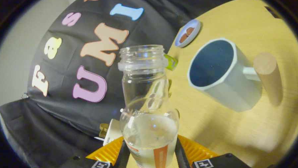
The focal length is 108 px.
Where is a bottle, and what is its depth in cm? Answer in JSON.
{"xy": [148, 109], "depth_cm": 9.1}
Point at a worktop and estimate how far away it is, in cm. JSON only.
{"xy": [230, 126], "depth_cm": 15.6}
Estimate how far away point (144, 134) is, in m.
0.091
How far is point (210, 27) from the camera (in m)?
0.343
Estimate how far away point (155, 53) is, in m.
0.080
